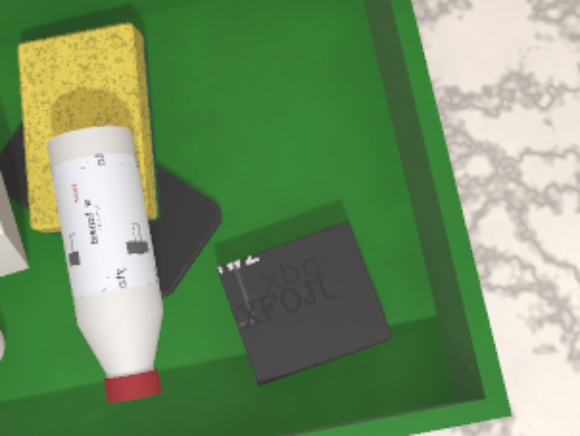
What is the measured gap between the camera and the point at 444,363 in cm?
50.8

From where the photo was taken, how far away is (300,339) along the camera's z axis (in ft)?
1.592

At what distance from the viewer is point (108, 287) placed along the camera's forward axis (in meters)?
0.438

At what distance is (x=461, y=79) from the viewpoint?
55.1cm

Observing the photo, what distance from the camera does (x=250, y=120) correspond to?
541 millimetres

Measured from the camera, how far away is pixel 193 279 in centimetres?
51.8

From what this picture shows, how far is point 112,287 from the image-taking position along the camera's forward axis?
0.438m

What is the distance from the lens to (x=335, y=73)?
1.800 ft

